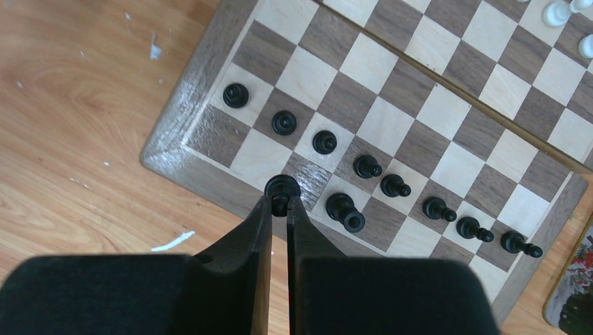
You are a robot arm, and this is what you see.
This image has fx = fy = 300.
What distance separates the point at 442,63 from the camera? I need it in inches. Leave out the unit. 8
Find the real distance, not the image one, between the point at 75,31 and the point at 491,57. I need it in inches. Leave out the unit. 11
The point at 491,57 is how far from the camera? I need it in inches. Leave out the unit. 8
Say the depth of the point at 231,242. I need it in inches. Leave out the unit. 3
Would the point at 276,223 be more than 8 inches from the camera in this shot? Reply YES or NO. NO
What depth would a depth sensor at the camera report for the point at 75,31? I need it in inches. Leave out the unit. 8
Could you work out the distance between the point at 273,246 and the point at 354,95? I need it in inches. Leave out the unit. 5
What's the camera depth reading for the point at 273,246? I need it in inches. Leave out the unit. 4
